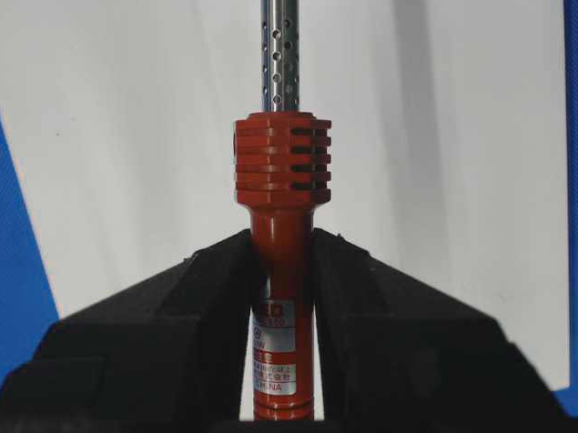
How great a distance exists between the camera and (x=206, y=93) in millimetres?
222

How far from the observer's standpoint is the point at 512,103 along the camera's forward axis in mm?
234

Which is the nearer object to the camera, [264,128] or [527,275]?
[264,128]

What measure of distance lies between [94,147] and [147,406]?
0.578 ft

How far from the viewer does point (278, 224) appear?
14.6 centimetres

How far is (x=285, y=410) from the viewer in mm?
150

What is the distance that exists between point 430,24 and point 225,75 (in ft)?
0.259

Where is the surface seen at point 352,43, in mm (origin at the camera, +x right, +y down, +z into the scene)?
(24, -65, 222)

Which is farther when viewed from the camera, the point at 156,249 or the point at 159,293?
the point at 156,249

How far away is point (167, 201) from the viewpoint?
9.18 inches

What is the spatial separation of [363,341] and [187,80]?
165mm

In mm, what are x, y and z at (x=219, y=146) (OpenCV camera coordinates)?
(-27, -27, 229)

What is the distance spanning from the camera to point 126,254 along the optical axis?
0.238 meters

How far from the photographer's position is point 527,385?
0.068 metres

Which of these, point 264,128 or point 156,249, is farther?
point 156,249

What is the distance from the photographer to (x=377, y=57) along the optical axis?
8.82 inches

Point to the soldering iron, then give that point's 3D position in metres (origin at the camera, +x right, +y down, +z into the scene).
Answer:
(280,226), at (-0.002, 0.002, 0.146)
